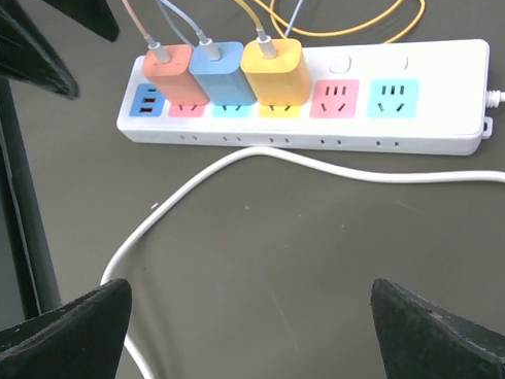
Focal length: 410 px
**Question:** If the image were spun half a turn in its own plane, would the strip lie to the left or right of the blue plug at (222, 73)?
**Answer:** Left.

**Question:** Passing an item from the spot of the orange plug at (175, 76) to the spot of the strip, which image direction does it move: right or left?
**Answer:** Right.

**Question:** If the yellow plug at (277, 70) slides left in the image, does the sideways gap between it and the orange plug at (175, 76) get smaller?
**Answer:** Yes.

